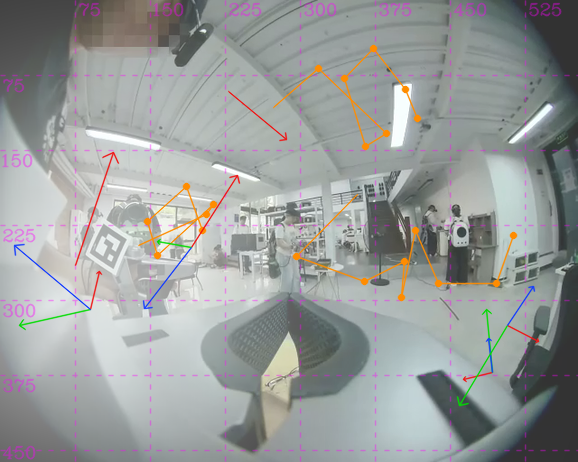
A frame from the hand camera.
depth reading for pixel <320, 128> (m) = 2.00
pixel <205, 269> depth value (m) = 4.49
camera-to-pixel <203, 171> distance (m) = 3.19
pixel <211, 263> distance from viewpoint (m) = 5.15
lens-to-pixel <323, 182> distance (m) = 3.79
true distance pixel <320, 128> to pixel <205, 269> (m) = 5.51
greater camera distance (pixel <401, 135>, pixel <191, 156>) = pixel <191, 156>
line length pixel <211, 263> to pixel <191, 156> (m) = 4.40
